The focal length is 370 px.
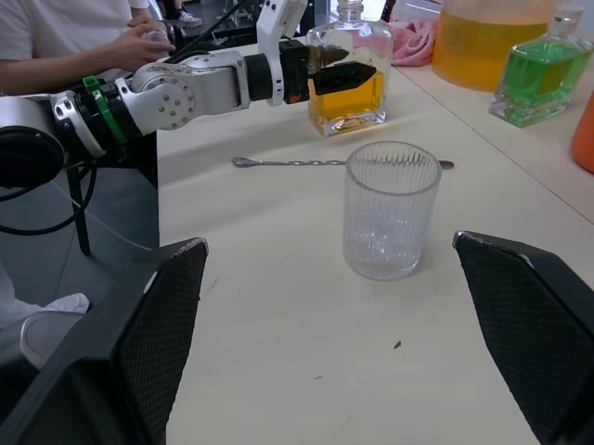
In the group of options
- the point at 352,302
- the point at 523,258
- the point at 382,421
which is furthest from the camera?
the point at 352,302

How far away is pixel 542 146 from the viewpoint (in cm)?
42.9

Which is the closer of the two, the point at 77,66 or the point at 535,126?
the point at 535,126

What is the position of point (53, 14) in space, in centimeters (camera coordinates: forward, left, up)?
(93.5, 63.6, 53.2)

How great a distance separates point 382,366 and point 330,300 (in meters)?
0.06

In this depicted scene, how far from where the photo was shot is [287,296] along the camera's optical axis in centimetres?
29.5

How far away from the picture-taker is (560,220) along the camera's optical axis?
34.1cm

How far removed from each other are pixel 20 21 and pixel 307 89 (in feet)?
2.92

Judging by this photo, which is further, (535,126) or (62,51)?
(62,51)

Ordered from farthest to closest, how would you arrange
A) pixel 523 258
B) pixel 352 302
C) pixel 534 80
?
pixel 534 80 > pixel 352 302 > pixel 523 258

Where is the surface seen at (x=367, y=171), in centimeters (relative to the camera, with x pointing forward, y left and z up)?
(29.2, -5.5, 3.8)

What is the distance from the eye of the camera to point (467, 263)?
3.94 inches

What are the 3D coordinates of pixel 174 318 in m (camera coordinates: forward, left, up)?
(0.077, 0.026, -0.021)

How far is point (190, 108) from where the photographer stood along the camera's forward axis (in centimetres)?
37.0

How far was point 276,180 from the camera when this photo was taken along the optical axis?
40.2 centimetres

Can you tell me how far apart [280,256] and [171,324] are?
0.25 meters

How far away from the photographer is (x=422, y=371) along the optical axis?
245 mm

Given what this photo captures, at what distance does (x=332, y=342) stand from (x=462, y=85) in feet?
1.53

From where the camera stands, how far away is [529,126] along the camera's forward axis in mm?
463

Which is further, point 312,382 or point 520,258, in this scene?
point 312,382

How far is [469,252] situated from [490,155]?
0.38 m

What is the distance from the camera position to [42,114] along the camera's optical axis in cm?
32.2

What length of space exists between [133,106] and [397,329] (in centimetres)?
30.6
